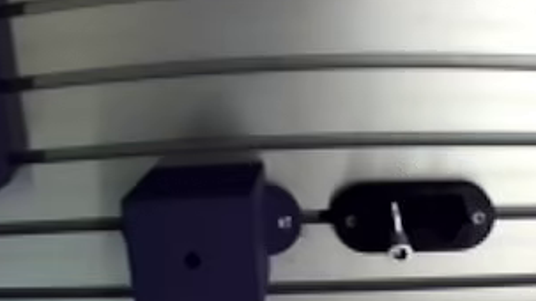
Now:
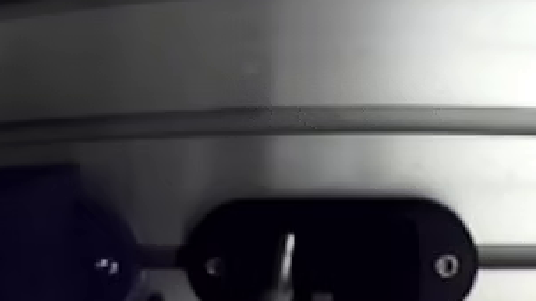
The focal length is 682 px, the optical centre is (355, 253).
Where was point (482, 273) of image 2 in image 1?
[497, 221]
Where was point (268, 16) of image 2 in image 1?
[379, 81]
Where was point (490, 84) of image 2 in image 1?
[501, 118]
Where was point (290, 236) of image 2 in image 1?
[394, 203]
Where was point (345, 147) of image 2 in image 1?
[422, 153]
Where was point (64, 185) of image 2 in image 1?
[260, 177]
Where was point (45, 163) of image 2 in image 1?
[240, 163]
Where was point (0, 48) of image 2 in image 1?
[207, 92]
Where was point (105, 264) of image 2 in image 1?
[283, 223]
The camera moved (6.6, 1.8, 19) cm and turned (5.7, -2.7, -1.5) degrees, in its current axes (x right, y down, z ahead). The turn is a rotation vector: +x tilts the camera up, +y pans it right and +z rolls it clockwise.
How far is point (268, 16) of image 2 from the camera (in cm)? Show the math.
In image 1: (379, 81)
Lens distortion: too large to triangulate
Estimated depth ≈ 22.3 cm
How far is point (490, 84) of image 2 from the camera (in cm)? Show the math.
In image 1: (501, 118)
Lens distortion: too large to triangulate
Estimated depth ≈ 22.8 cm
